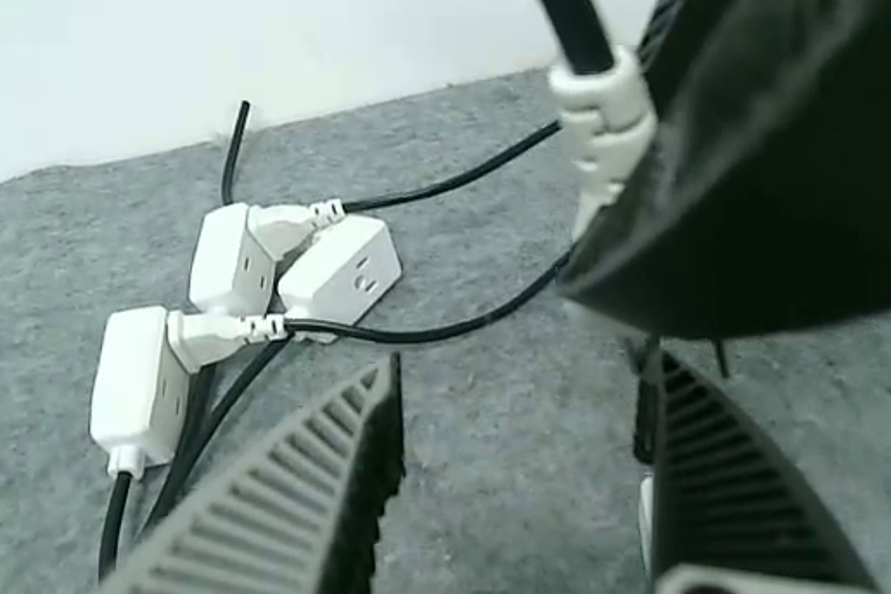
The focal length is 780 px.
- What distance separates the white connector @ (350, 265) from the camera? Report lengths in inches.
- 11.9 in.
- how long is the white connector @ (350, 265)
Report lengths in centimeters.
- 5.1 cm.
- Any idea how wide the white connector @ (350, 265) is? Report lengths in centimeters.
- 3.4 cm.
